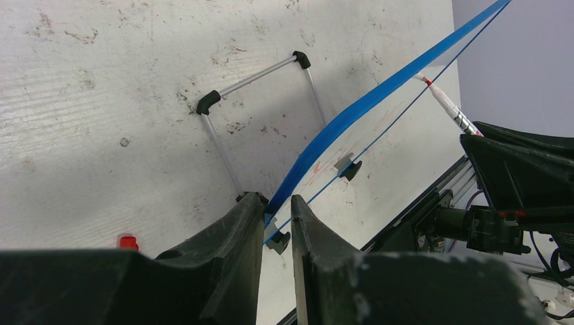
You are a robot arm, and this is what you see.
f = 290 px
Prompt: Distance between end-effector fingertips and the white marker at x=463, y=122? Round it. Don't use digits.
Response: eight inches

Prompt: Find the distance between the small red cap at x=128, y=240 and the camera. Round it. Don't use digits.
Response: nine inches

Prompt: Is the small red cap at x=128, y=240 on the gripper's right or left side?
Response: left

